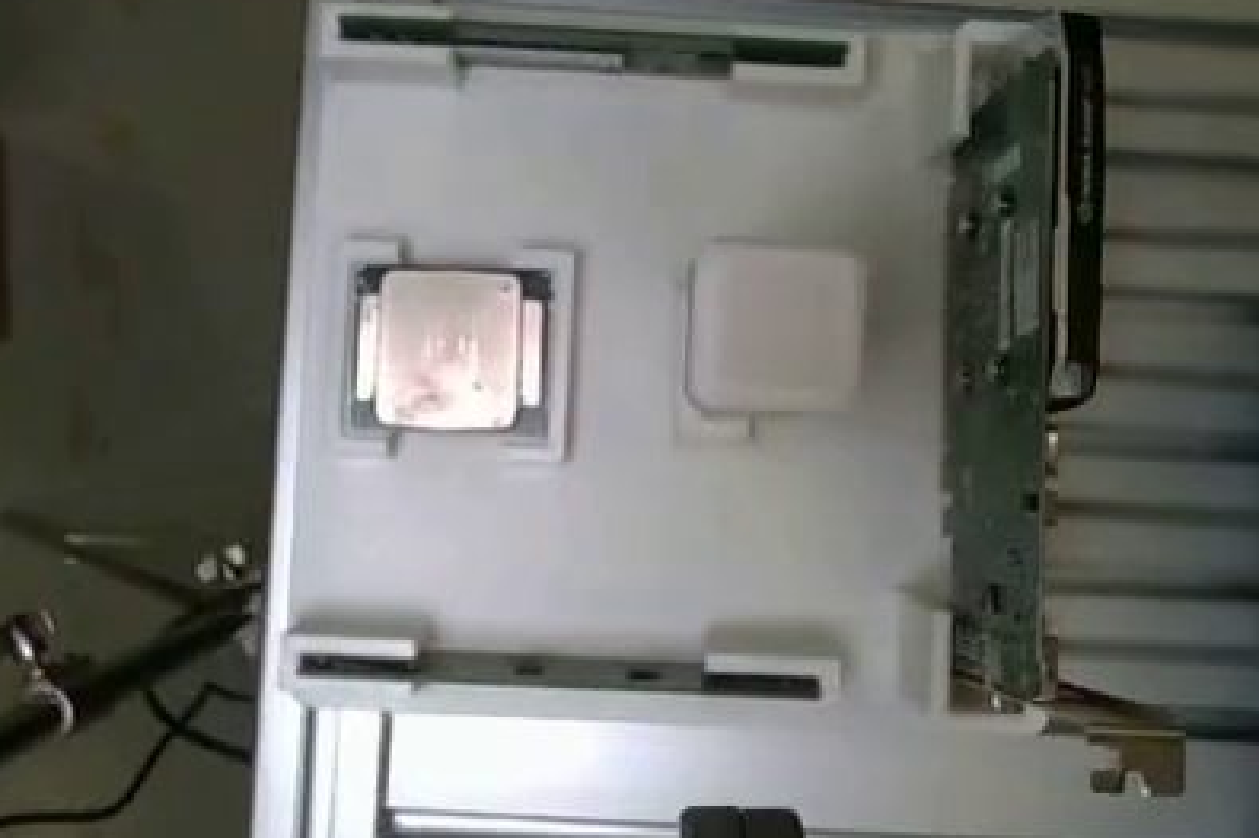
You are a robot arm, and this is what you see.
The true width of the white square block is 2.8 cm.
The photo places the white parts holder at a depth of 34.4 cm.
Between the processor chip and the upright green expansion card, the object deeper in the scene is the processor chip.
